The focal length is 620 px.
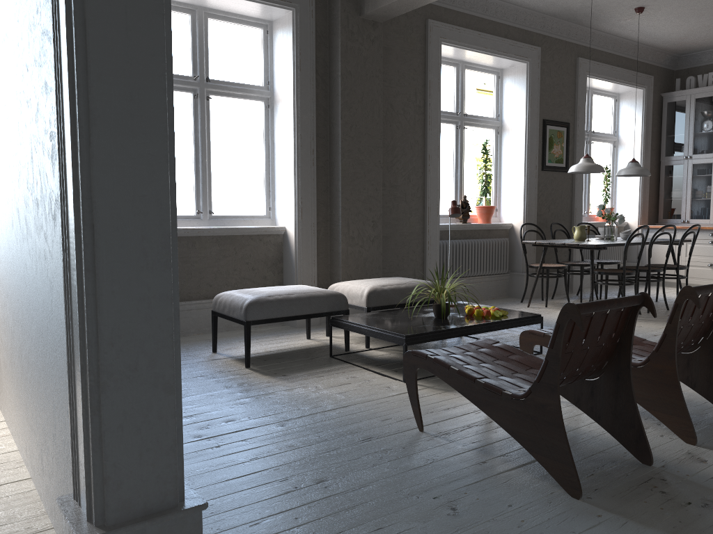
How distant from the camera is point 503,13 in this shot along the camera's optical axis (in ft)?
22.4

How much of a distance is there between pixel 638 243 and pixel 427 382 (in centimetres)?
374

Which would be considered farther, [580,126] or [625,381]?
[580,126]

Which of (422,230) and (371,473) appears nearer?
(371,473)

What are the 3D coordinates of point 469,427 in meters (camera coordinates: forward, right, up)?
(2.98, 0.42, -0.78)

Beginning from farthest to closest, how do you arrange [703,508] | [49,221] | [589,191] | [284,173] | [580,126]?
[589,191], [580,126], [284,173], [703,508], [49,221]

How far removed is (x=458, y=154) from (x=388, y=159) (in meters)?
1.40

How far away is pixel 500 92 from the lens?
7.48 m

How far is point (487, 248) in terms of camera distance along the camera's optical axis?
282 inches

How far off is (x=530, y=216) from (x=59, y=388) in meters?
6.28

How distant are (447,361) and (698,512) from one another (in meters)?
1.12

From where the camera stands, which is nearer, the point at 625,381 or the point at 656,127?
the point at 625,381

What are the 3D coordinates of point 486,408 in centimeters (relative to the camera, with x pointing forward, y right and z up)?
(258, 43, -59)

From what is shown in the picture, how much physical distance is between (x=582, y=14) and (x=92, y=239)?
22.9 ft

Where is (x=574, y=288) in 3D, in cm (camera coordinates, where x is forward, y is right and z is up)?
(796, 246, -27)

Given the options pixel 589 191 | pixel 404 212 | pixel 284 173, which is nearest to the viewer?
pixel 284 173

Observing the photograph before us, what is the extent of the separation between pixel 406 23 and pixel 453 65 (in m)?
1.11

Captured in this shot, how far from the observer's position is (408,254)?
630cm

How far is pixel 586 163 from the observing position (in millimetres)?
6391

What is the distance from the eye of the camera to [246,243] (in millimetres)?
5447

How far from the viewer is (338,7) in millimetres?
5396

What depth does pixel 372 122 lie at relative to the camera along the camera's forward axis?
223 inches

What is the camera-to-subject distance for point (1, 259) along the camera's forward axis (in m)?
2.83
